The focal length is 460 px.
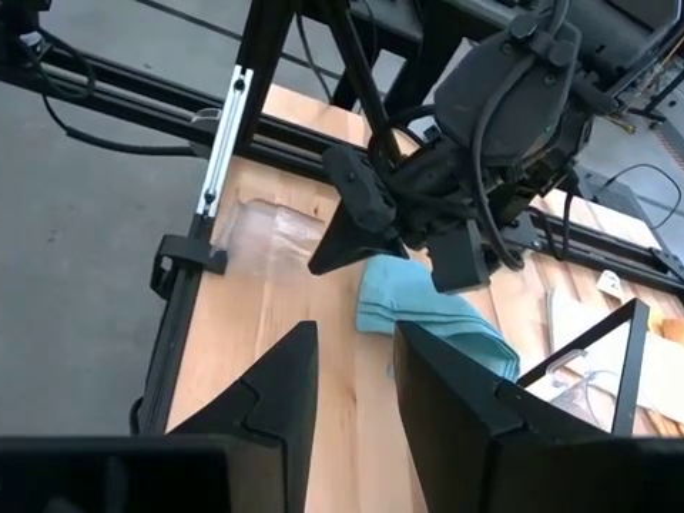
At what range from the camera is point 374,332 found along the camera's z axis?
0.458 metres

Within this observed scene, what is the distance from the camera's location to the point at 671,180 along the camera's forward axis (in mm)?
3749

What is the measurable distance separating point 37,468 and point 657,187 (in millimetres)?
4366

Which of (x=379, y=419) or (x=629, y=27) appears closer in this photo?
(x=629, y=27)

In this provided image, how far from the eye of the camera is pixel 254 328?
0.406m

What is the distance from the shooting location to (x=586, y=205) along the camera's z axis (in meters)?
0.843

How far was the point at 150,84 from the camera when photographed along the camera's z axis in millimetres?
528

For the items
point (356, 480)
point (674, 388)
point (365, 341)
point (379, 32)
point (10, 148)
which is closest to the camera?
point (356, 480)

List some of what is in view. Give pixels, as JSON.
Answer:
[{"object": "clear cup", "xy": [254, 232]}]

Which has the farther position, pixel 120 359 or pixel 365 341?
pixel 120 359

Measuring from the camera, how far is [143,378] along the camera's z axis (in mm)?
1150

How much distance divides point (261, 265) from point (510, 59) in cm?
28.3

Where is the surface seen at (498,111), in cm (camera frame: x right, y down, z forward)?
(9.0, -8.3, 27.2)

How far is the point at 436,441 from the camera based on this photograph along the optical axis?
8.2 cm

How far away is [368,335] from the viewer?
1.486 feet

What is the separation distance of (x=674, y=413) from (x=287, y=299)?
476 millimetres

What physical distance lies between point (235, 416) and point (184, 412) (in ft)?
1.011

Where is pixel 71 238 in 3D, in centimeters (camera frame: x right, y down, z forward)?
(-79.5, -5.2, 132.0)
